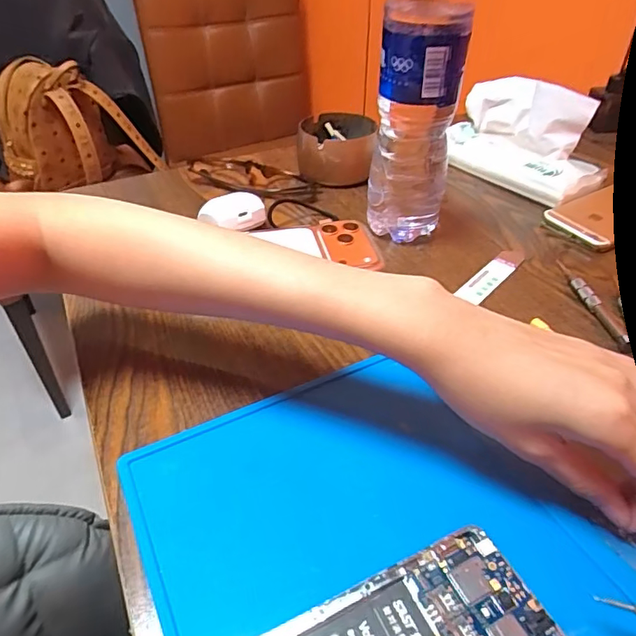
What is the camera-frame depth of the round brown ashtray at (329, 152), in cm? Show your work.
Edge pixels: (296, 148), (374, 148)
Physical size across the view ≈ 8.4 cm
Size in pixels = 374 - 296 = 78 px
Focal length ≈ 510 px
Depth = focal length × physical size / size in pixels = 510 × 8.4 / 78 = 54.9 cm
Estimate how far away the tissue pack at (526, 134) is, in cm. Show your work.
Edge pixels: (449, 165), (595, 166)
Physical size across the view ≈ 15.2 cm
Size in pixels = √((595 - 449)² + (166 - 165)²) = 146 px
Depth = focal length × physical size / size in pixels = 510 × 15.2 / 146 = 53.1 cm
